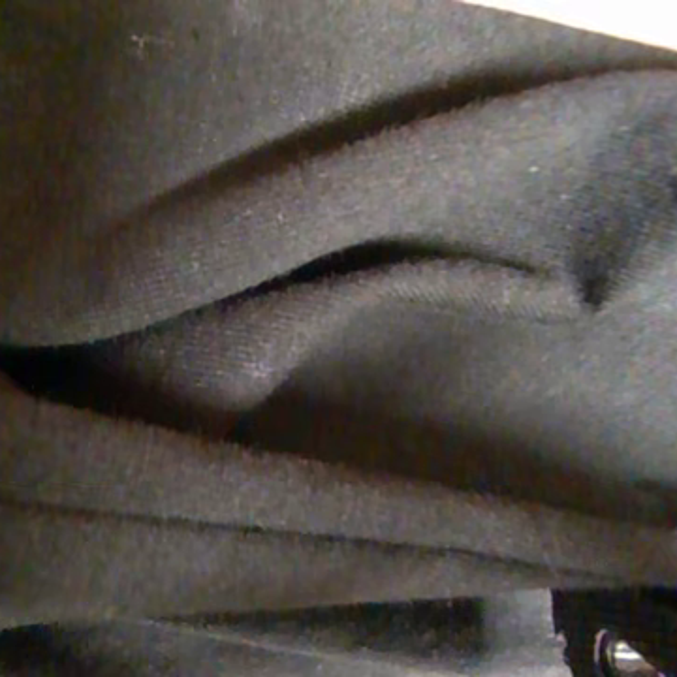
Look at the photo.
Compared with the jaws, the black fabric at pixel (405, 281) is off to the right.
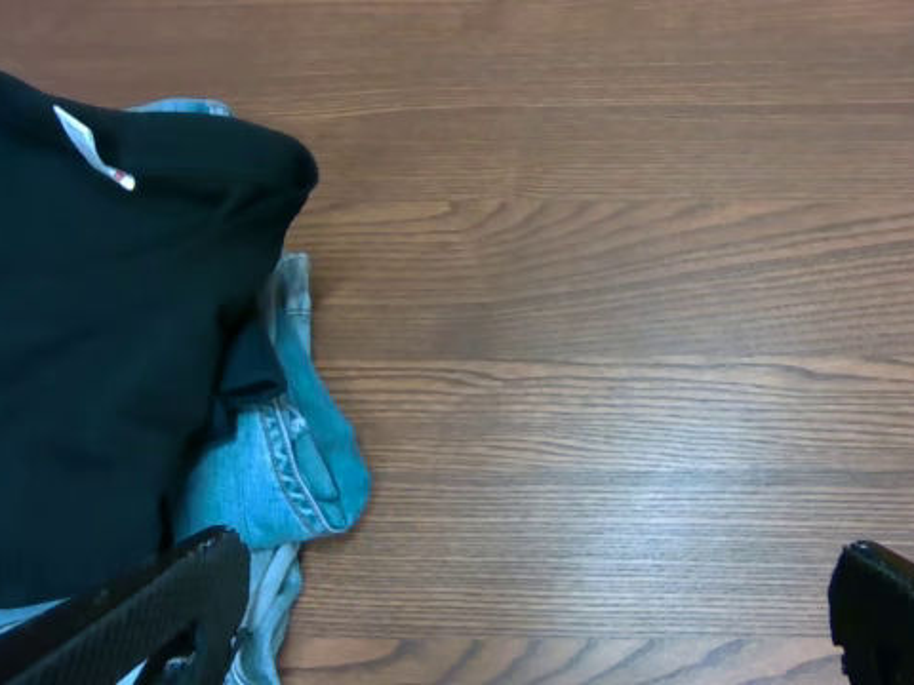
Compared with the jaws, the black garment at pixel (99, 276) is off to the left.
